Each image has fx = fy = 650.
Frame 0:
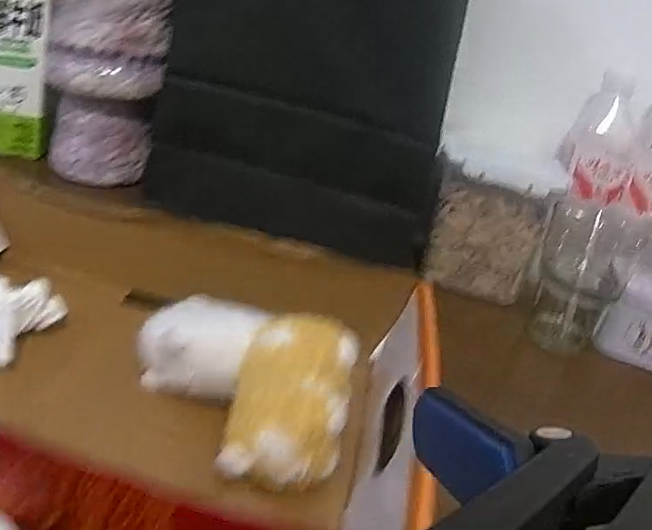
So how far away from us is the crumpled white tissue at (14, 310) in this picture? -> 35.7 cm.
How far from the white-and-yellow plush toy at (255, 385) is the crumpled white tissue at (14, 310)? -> 15.7 cm.
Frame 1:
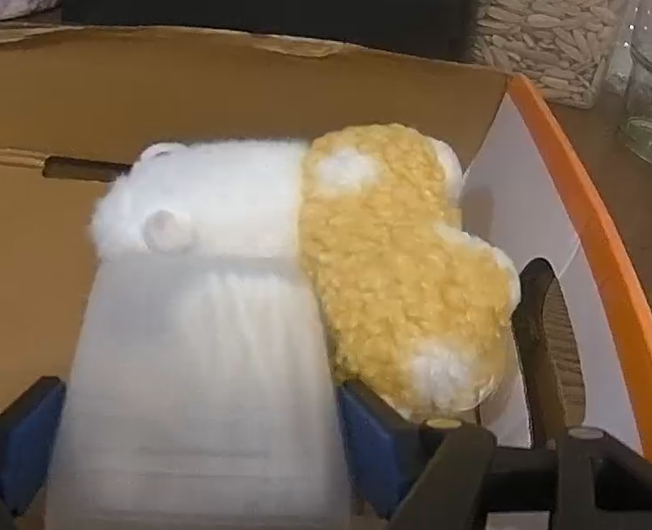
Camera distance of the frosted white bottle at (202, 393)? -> 12.4 cm.
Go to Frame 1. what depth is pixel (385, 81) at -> 23.9 cm.
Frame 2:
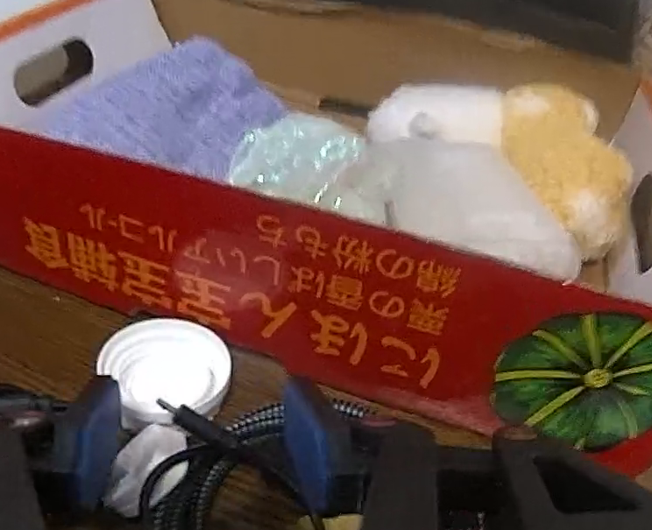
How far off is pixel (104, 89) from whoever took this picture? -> 28.1 cm.
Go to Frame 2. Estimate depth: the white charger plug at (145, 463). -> 16.4 cm.
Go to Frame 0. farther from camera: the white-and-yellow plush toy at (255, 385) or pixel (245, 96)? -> Pixel (245, 96).
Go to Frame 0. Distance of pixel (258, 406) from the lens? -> 30.8 cm.
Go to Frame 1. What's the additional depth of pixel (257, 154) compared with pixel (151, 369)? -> 7.7 cm.
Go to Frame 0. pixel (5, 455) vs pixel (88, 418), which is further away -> Pixel (88, 418).
